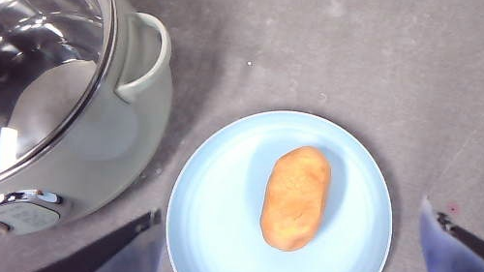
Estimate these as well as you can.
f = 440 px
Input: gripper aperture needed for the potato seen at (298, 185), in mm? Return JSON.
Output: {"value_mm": 50}
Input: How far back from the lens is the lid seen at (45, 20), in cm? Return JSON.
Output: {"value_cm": 44.2}
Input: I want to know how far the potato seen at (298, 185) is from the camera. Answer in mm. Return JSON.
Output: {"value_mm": 358}
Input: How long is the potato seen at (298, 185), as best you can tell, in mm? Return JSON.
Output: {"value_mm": 90}
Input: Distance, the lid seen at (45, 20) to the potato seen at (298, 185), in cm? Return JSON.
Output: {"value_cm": 31.1}
